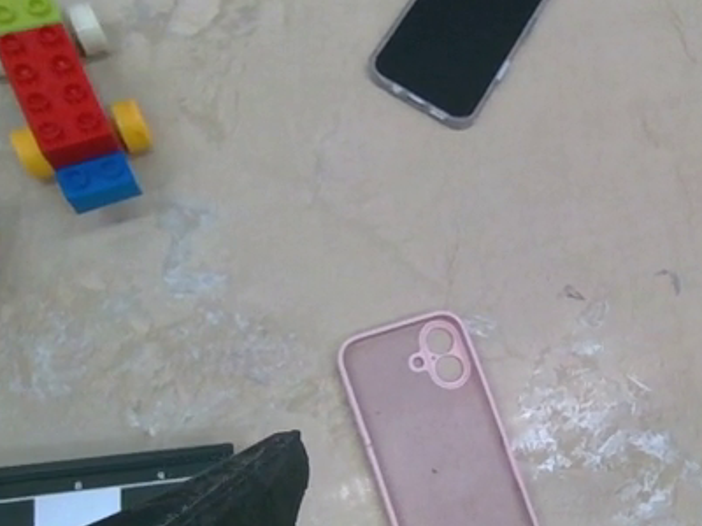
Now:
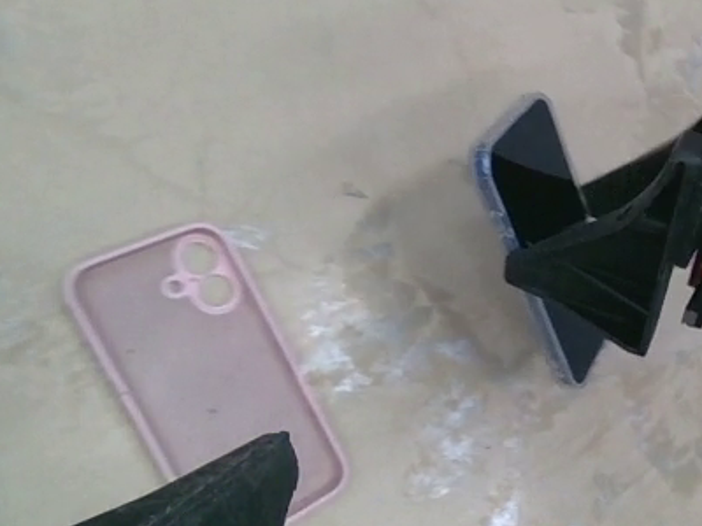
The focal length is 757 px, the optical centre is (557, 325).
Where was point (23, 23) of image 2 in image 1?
[338, 152]
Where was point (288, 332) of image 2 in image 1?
[504, 410]
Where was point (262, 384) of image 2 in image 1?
[477, 453]
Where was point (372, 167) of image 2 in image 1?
[592, 273]
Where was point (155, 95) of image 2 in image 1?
[423, 207]
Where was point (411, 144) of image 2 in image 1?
[628, 255]
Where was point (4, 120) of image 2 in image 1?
[315, 223]
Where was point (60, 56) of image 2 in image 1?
[360, 176]
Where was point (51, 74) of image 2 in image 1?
[352, 189]
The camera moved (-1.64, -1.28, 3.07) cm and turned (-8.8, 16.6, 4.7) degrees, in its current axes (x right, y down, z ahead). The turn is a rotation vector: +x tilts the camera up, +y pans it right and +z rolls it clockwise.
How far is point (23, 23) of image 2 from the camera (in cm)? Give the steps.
Match in image 1: (338, 152)
Lens distortion: too large to triangulate
Estimated depth ≈ 34.7 cm
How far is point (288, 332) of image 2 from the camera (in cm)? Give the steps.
Match in image 1: (504, 410)
Lens distortion: small
With the camera's turn undone = (504, 410) rotated by (8.8, -16.6, -4.7) degrees = (276, 308)
Disparity in y = 308 − 332 = -24 px
Pixels from centre = 308 − 325 = -17 px
Depth = (focal length × move down − pixels from centre × move ahead) ÷ disparity = (757 × (-1.28) − (-17) × 3.07) ÷ (-24) = (-968.96 − (-52.19)) ÷ (-24) = -916.77 ÷ (-24) = 38.2 cm
